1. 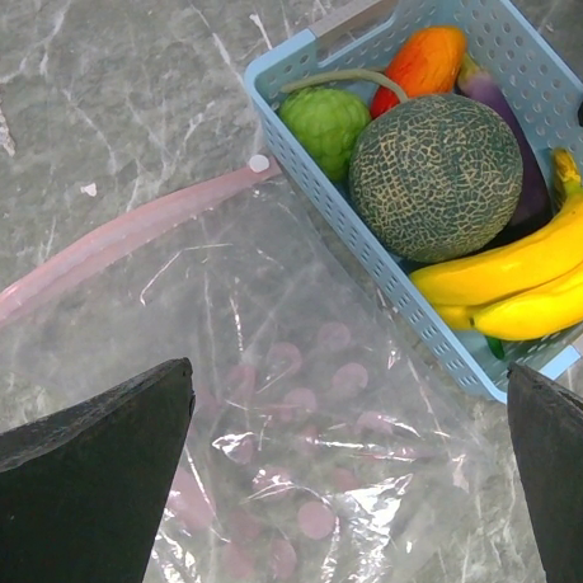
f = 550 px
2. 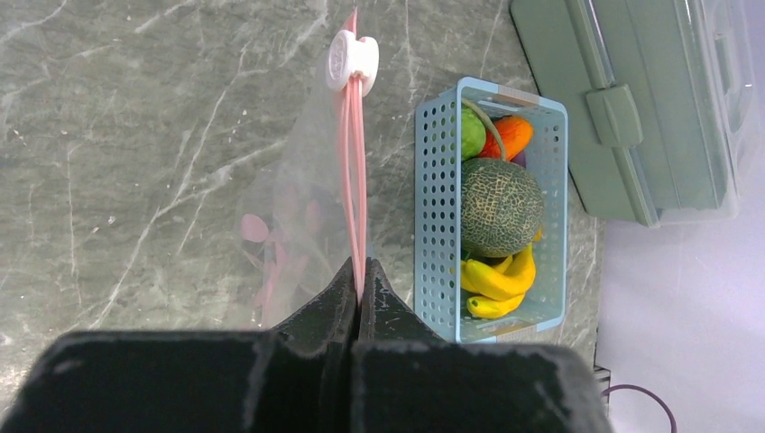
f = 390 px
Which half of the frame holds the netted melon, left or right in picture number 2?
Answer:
Right
